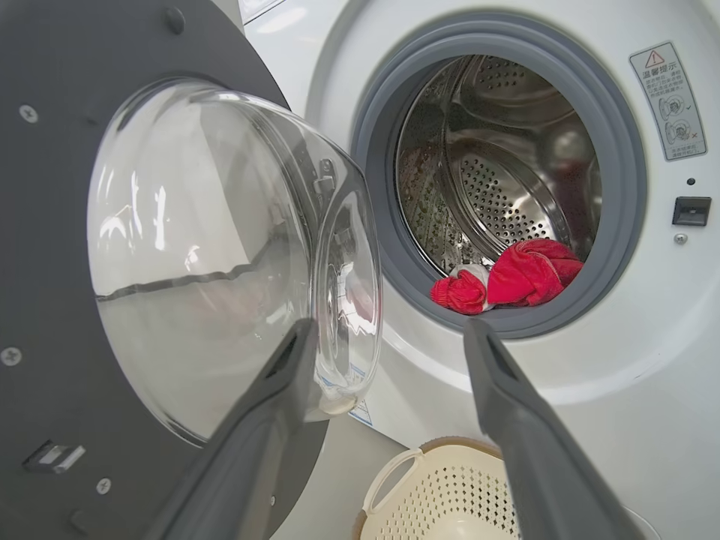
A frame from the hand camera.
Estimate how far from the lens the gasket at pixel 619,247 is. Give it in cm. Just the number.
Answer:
29.8
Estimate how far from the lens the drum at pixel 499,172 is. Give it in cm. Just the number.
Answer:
72.5
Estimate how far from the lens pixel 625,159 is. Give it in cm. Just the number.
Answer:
27.5
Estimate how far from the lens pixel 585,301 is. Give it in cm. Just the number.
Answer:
33.5
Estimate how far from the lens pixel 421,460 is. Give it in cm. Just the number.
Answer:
48.5
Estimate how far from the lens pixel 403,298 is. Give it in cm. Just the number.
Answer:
51.4
